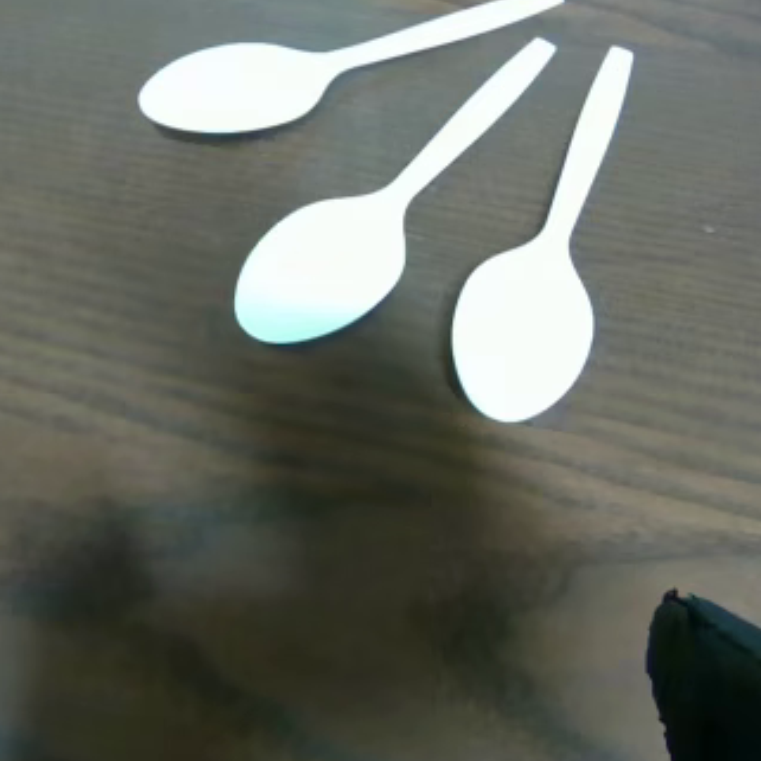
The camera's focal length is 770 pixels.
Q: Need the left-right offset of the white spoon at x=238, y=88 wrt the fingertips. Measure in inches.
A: 0.5in left, more or less.
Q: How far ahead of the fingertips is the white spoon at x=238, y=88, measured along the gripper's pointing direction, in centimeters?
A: About 19.0cm, forward only.
